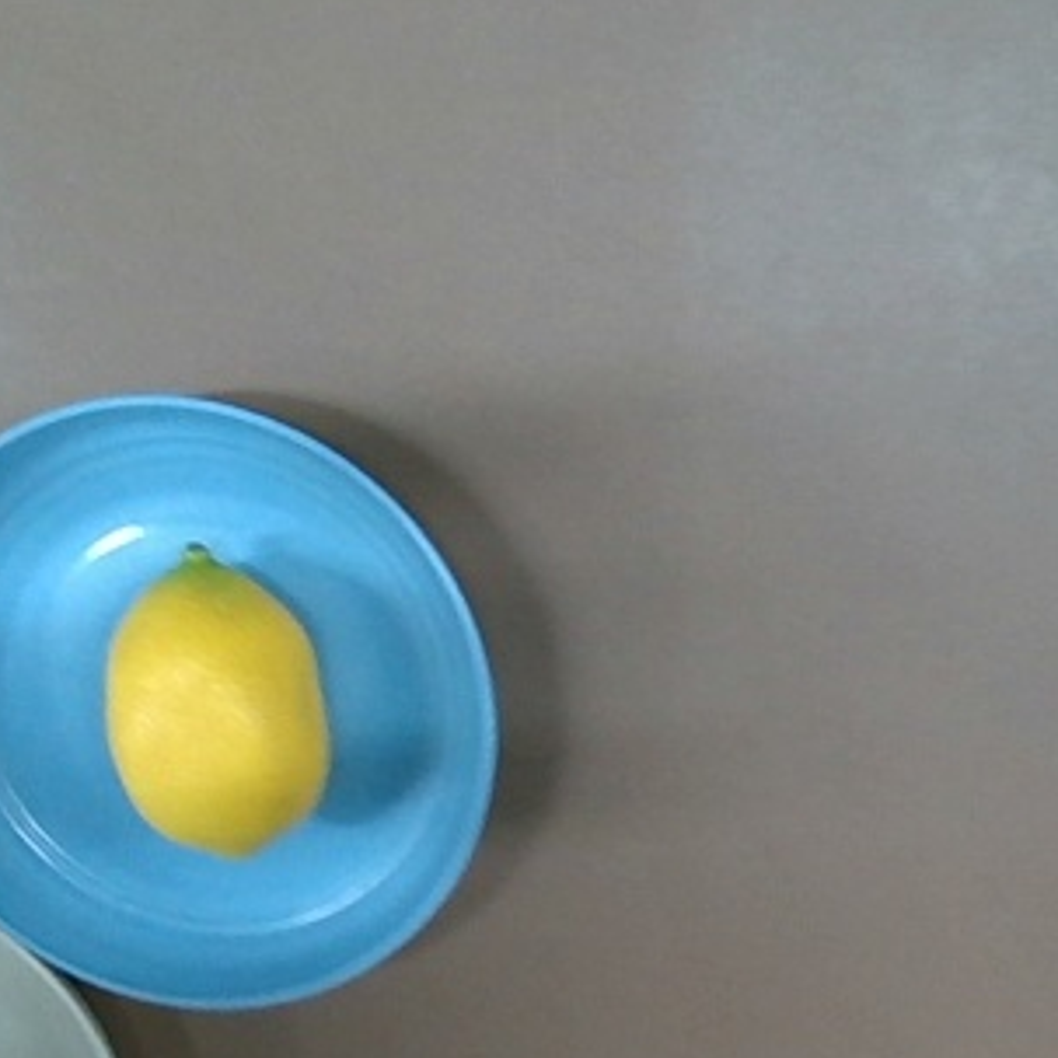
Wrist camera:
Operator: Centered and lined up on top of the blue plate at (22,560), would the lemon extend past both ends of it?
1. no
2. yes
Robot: 1
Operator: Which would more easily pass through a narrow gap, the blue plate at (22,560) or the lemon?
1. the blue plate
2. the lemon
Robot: 2
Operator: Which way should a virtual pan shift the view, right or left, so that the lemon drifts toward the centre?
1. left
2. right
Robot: 1
